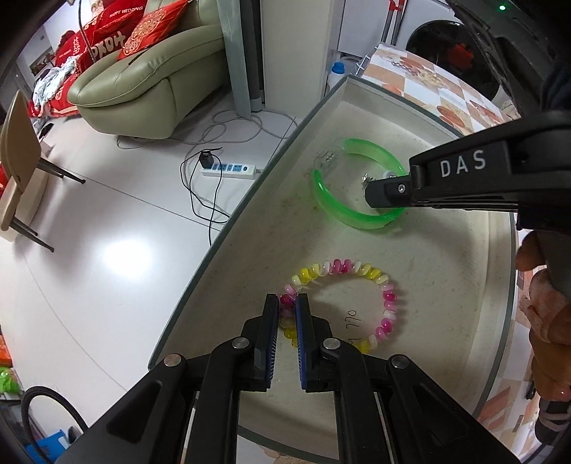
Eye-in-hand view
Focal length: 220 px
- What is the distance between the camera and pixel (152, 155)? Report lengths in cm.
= 86.6
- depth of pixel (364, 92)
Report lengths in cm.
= 18.0
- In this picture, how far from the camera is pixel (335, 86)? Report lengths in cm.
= 16.6
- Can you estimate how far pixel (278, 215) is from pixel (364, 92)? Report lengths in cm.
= 16.6
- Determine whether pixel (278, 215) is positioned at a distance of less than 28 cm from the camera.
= Yes
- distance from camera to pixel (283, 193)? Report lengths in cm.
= 15.7
